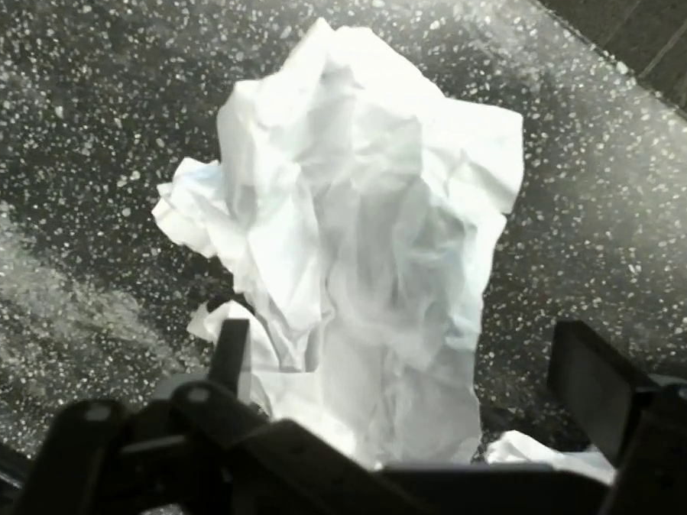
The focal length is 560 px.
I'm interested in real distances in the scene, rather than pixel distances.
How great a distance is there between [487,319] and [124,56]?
0.606ft

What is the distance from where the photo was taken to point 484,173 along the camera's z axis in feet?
0.71

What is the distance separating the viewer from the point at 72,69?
21.8 cm

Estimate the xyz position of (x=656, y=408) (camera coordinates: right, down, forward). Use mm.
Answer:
(61, 30, 115)

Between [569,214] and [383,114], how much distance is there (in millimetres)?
86

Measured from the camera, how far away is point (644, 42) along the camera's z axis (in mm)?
662

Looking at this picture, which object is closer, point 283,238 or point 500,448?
point 283,238

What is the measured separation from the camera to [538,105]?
21.8 cm

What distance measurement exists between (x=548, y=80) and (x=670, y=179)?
61 mm

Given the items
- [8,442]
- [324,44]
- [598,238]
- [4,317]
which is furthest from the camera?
[8,442]

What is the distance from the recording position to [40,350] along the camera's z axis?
26.0cm

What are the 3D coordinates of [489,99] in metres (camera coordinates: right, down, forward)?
(0.055, -0.060, 0.217)

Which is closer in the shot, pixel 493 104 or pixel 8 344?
pixel 493 104

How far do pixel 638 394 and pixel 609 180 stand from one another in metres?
0.12

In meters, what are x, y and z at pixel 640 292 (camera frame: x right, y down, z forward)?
(0.120, 0.014, 0.240)

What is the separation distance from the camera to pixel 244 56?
0.21 meters

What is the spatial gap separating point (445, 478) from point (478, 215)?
13.6 cm

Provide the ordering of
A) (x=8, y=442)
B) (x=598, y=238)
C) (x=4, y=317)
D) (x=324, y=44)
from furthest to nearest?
1. (x=8, y=442)
2. (x=4, y=317)
3. (x=598, y=238)
4. (x=324, y=44)

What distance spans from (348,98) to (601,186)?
105 millimetres

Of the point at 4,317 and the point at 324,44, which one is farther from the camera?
the point at 4,317

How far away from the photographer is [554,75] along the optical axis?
0.21 meters

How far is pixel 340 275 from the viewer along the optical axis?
0.23 meters

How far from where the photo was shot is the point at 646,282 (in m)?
0.24
